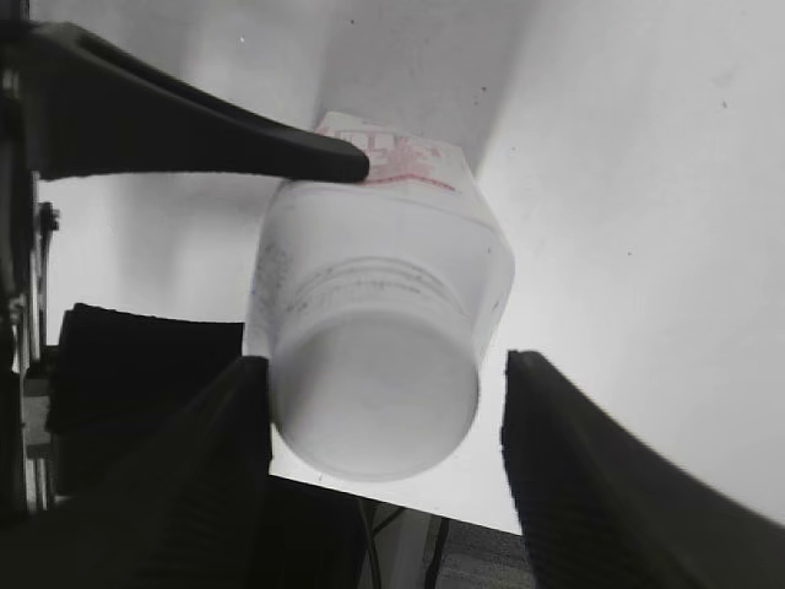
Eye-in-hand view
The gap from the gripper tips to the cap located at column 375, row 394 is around 1.5 centimeters.
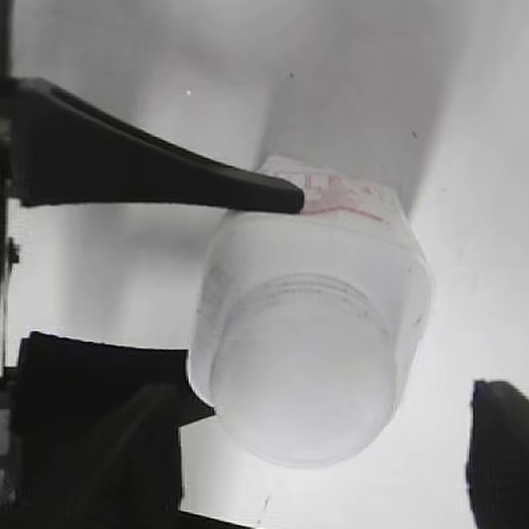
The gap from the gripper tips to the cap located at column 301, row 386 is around 1.3 centimeters.
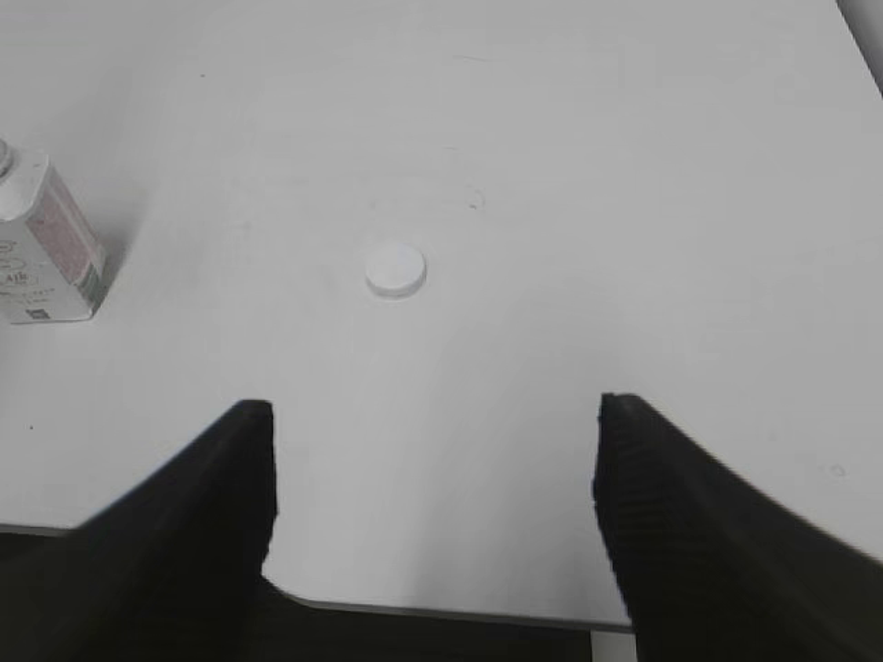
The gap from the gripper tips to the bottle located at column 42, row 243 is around 32.6 centimeters.
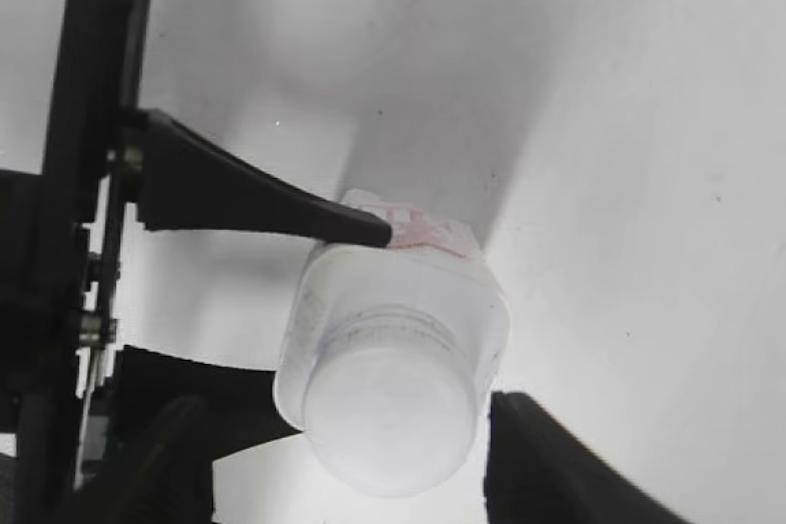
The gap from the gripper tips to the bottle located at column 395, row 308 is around 4.7 centimeters.
